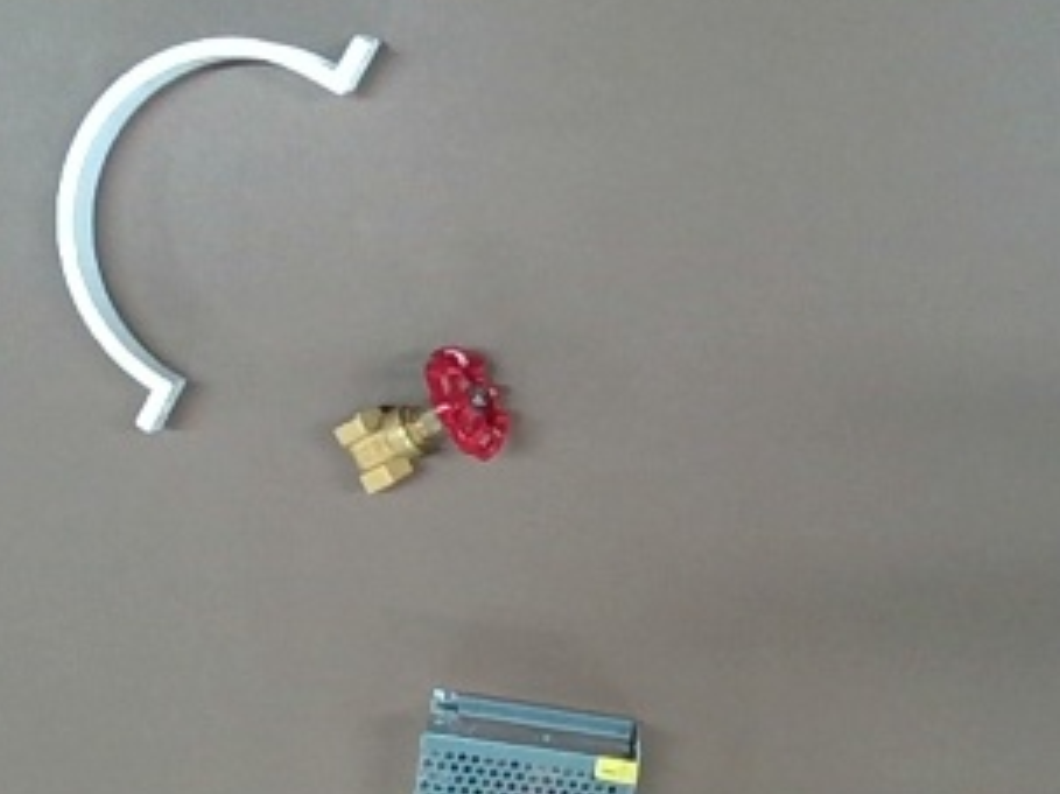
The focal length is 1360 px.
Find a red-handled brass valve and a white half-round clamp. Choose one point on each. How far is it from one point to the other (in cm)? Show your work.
Red-handled brass valve: at (390, 435), depth ≈ 60.2 cm
White half-round clamp: at (218, 50), depth ≈ 57.6 cm
Offset across the image ≈ 17.8 cm
Depth offset = 60.2 - 57.6 = 2.6 cm
Straight-line distance = √(offset across the image² + depth offset²) = √(17.8² + 2.6²) = 18.0 cm
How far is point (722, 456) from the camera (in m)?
0.62
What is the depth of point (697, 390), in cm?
61.4
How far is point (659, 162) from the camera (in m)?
0.60
